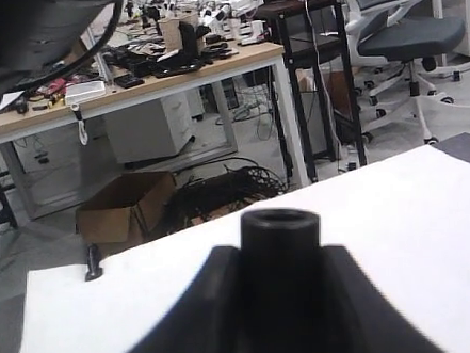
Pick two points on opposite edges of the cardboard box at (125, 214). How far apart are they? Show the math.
Actual size ≈ 42.8 cm
Edge pixels: (90, 242), (173, 177)
Apparent size = √((173 - 90)² + (242 - 177)²) = 105 px
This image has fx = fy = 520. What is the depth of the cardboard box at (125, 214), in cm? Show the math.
Distance = focal length · actual size / apparent size = 520 · 42.8 / 105 = 212.0 cm
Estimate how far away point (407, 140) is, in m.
2.639
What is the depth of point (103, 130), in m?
3.251
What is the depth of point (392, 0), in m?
2.506
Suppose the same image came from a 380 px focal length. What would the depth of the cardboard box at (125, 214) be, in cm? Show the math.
Distance = focal length · actual size / apparent size = 380 · 42.8 / 105 = 154.9 cm
